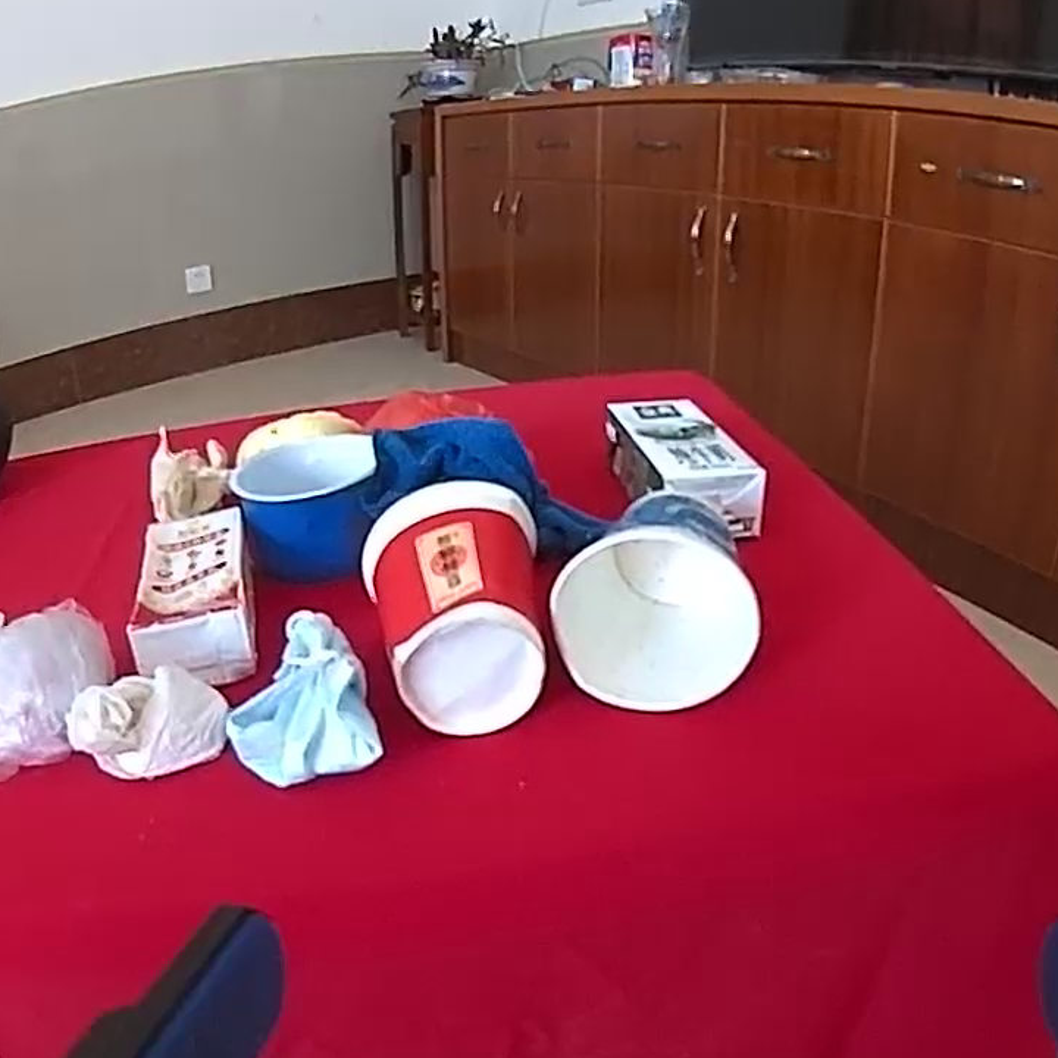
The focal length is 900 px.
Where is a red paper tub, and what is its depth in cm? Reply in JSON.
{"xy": [459, 610], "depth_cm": 29.7}
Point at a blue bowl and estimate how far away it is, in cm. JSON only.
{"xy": [304, 515], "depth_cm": 39.1}
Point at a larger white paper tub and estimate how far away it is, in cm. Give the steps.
Location: (654, 616)
Edges: (617, 522), (693, 708)
Apparent span = √((693 − 617)² + (708 − 522)²) = 201 px
True span ≈ 7.4 cm
Depth = focal length × true span / apparent span = 900 × 7.4 / 201 = 33.1 cm
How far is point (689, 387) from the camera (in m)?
0.700
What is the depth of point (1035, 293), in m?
1.066
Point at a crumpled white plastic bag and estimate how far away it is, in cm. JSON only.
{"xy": [150, 717], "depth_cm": 28.6}
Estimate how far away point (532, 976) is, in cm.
28.1
